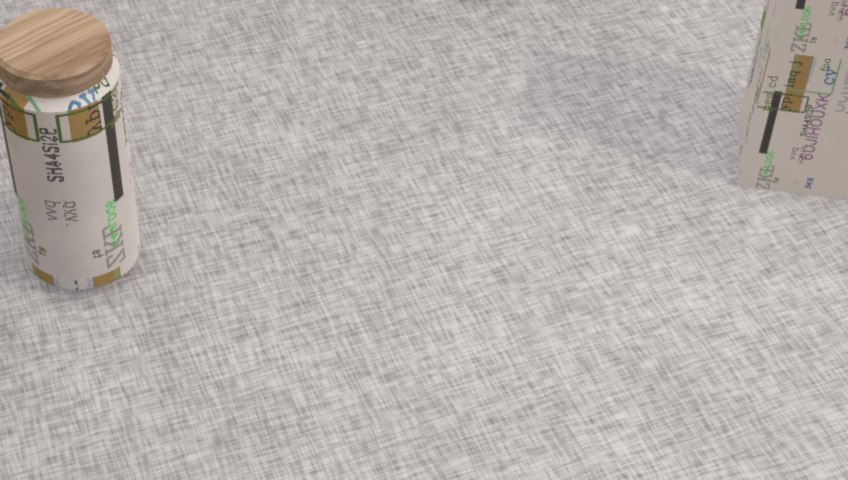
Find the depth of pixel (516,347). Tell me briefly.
The range from the camera to pixel (516,347) is 34 in.
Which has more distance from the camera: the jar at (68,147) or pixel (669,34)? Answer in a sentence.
As for pixel (669,34) and the jar at (68,147), the farther away is pixel (669,34).
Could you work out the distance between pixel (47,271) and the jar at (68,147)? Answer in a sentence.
Going straight from pixel (47,271) to the jar at (68,147) covers 4 in.
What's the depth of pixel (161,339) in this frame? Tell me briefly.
The depth of pixel (161,339) is 34 in.
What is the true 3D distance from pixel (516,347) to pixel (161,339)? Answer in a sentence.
Taking depth into account, pixel (516,347) and pixel (161,339) are 7 in apart.
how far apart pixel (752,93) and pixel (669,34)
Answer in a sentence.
Taking depth into account, pixel (752,93) and pixel (669,34) are 5 in apart.
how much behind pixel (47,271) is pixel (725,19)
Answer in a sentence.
Pixel (725,19) sits deeper in the scene than pixel (47,271), by 8 in.
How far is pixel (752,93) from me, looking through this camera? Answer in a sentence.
From the look of it, pixel (752,93) is 37 in from the camera.
